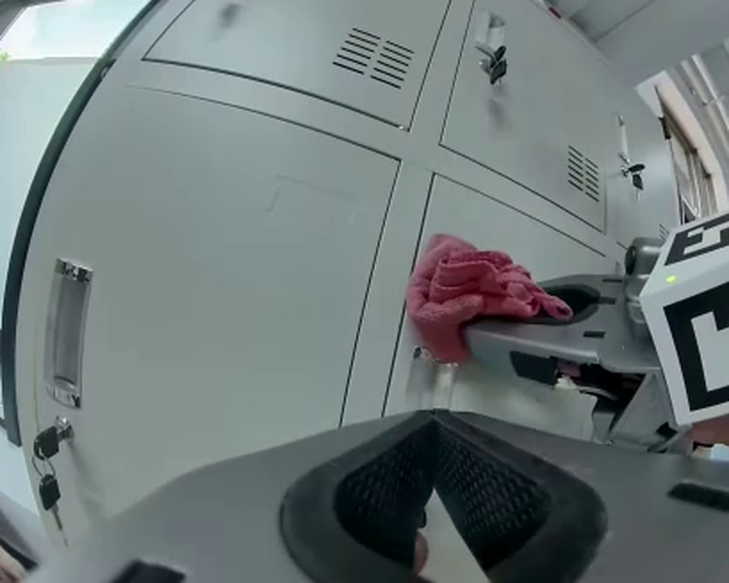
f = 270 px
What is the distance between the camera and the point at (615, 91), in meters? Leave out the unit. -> 0.296
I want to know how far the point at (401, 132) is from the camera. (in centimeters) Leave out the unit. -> 21.0
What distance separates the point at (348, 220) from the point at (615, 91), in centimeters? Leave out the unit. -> 59.0
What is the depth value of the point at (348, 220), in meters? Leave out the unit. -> 0.200
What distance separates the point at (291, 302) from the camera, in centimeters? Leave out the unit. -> 19.1
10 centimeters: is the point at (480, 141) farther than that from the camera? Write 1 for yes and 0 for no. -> 1
